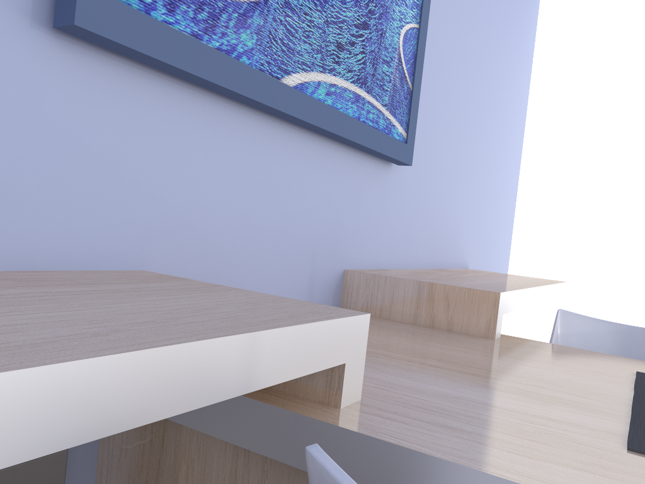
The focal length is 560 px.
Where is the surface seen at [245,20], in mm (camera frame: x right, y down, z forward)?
(-149, -427, 1077)

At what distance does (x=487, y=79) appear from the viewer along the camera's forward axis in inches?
107

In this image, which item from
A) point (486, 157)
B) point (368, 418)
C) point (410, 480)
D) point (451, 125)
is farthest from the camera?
point (486, 157)

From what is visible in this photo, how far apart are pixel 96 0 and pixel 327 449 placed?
0.69 metres

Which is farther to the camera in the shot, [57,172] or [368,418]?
[57,172]

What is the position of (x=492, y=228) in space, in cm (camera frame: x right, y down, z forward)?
(94, -8, 310)

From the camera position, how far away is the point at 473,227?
2.79 meters

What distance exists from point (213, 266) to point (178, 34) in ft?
1.53

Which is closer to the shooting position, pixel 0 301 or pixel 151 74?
pixel 0 301

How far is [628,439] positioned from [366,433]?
0.36 metres

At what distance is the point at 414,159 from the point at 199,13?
3.96 feet

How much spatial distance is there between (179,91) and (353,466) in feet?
2.41

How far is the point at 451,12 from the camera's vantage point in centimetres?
221

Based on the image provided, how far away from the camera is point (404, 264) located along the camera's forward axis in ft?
6.78

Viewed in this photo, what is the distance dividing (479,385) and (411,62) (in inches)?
45.4

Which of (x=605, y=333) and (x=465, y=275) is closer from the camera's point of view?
(x=605, y=333)

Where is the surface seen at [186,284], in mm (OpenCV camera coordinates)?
(-213, 67, 877)

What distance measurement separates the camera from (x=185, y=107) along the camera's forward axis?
1.06 m

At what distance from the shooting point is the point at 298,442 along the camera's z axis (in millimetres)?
693

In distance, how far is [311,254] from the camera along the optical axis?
1505 mm

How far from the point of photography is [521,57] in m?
3.25

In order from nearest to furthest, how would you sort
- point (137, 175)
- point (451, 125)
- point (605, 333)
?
point (137, 175) < point (605, 333) < point (451, 125)

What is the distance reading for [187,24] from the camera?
3.13ft
